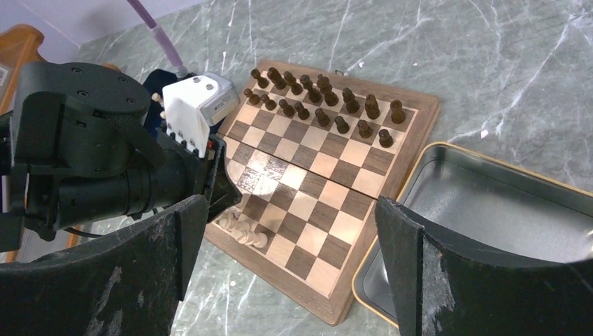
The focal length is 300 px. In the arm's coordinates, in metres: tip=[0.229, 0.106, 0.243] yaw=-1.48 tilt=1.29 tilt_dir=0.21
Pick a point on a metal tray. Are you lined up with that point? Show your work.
Metal tray: pixel (513, 209)
Spot straight below the gripper: (369, 253)
Error right in the picture: about 0.148 m
Error up in the picture: about 0.041 m
Picture right, in the arm's axes = (cos(yaw), sin(yaw)) = (cos(-1.48), sin(-1.48)) = (0.091, -0.996)
Picture up, in the arm's axes = (-sin(yaw), cos(yaw)) = (0.996, 0.091)
Move = error right * picture right + error up * picture up = 0.148 * (0.091, -0.996) + 0.041 * (0.996, 0.091) = (0.054, -0.144) m
Target = tip + move = (0.229, 0.106) + (0.054, -0.144) = (0.283, -0.038) m
Length of the move = sqrt(0.054^2 + (-0.144)^2) = 0.154 m
Lined up (within 0.02 m)? 0.154 >= 0.02, so no
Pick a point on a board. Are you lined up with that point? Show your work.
Board: pixel (312, 174)
Spot straight below the gripper: (369, 253)
Error right in the picture: about -0.064 m
Error up in the picture: about 0.101 m
Picture right, in the arm's axes = (cos(yaw), sin(yaw)) = (cos(-1.48), sin(-1.48)) = (0.091, -0.996)
Picture up, in the arm's axes = (-sin(yaw), cos(yaw)) = (0.996, 0.091)
Move = error right * picture right + error up * picture up = -0.064 * (0.091, -0.996) + 0.101 * (0.996, 0.091) = (0.095, 0.073) m
Target = tip + move = (0.229, 0.106) + (0.095, 0.073) = (0.324, 0.179) m
Length of the move = sqrt(0.095^2 + 0.073^2) = 0.120 m
Lined up (within 0.02 m)? 0.120 >= 0.02, so no
